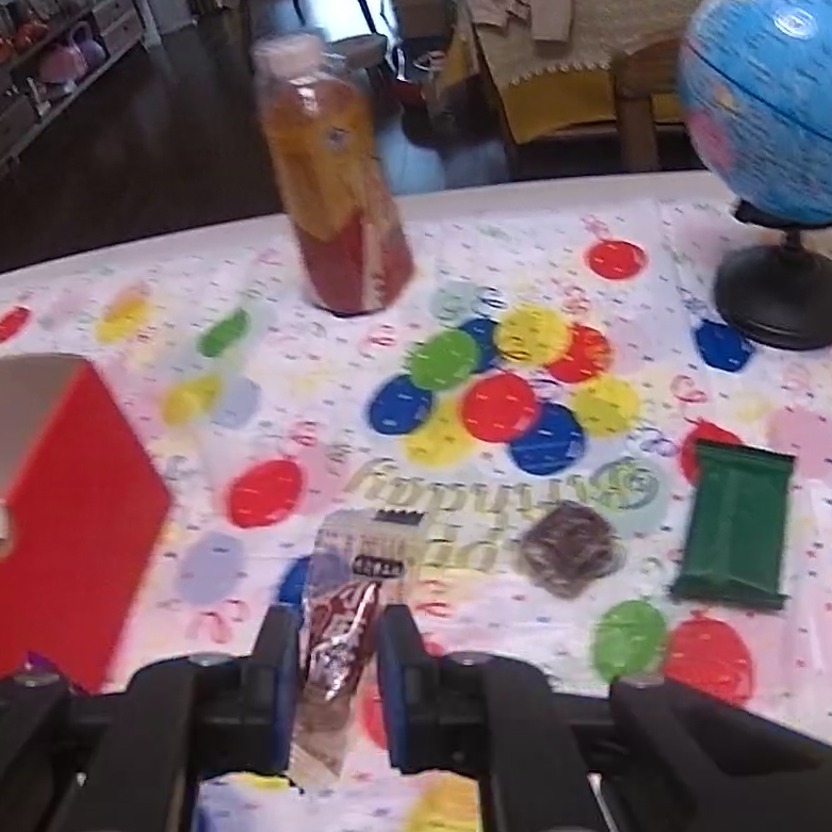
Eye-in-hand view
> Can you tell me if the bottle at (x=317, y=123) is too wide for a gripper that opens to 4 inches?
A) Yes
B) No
B
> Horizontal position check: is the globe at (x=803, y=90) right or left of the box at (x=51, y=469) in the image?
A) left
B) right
B
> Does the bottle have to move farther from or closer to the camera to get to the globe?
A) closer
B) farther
A
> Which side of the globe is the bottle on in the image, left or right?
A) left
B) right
A
